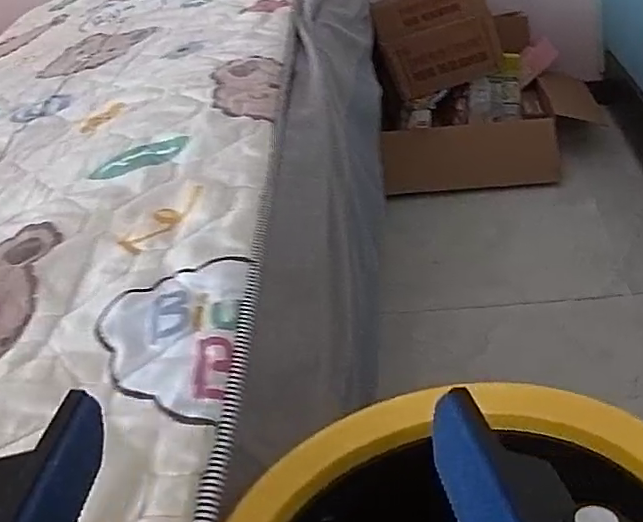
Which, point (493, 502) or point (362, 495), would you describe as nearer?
point (493, 502)

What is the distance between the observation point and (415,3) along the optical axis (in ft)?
4.25

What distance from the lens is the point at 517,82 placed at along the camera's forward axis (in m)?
1.52

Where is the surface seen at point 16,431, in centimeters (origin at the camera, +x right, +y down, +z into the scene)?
(-18.3, 10.5, 33.0)

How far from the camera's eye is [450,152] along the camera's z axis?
4.609 feet

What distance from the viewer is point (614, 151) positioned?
1442mm

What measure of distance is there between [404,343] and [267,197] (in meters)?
0.68

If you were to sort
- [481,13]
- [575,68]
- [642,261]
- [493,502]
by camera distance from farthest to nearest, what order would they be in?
[575,68], [481,13], [642,261], [493,502]

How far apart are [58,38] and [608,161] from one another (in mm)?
1347

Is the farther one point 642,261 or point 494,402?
point 642,261

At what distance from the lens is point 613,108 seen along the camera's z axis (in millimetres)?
1525

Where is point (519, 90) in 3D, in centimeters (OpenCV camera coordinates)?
(53.0, -44.5, 152.6)

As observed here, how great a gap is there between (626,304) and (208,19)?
925mm

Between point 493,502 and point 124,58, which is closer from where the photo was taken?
point 493,502

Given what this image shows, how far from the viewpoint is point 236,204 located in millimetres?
491

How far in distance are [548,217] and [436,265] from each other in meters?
0.29

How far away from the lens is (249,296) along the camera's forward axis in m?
0.41

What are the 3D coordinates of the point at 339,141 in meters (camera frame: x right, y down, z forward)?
(0.023, -0.146, 0.746)

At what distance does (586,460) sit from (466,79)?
1244 millimetres

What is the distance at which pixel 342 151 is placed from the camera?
74.8cm

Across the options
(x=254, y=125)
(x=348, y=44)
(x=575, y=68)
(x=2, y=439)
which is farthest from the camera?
(x=575, y=68)

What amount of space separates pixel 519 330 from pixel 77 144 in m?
0.81

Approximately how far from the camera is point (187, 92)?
0.70 m
